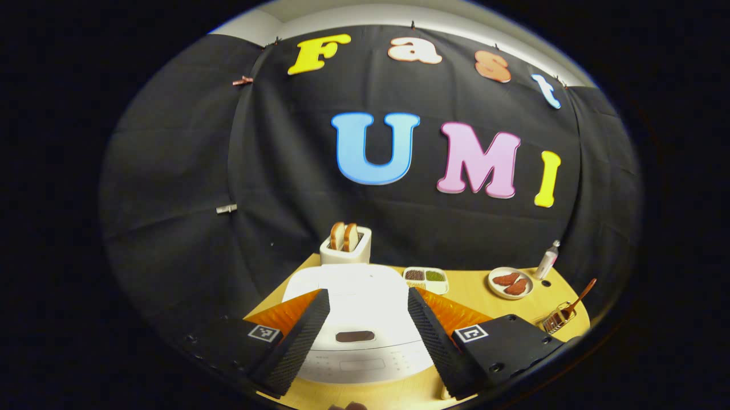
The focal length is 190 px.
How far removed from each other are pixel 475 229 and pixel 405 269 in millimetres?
349

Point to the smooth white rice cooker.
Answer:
[356, 313]

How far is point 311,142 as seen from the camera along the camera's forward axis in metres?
0.68

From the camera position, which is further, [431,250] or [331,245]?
[431,250]

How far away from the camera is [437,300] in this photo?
114 mm

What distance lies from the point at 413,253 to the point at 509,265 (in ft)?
1.76

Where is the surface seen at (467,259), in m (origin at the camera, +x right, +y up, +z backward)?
(0.454, -0.259, -0.694)

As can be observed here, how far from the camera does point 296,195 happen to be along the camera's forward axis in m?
0.73

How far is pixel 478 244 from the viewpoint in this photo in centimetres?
67.0

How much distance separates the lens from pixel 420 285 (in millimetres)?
546

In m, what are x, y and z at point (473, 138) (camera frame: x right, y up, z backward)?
(0.410, 0.303, -0.560)

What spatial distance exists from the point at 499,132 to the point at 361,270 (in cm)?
75.7

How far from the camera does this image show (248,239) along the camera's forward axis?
2.548 feet

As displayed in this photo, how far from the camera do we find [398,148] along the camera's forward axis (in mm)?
630

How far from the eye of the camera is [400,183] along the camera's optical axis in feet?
2.18

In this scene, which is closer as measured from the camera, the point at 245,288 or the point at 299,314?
the point at 299,314

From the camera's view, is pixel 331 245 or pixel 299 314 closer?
pixel 299 314

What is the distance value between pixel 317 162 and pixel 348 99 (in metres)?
0.32
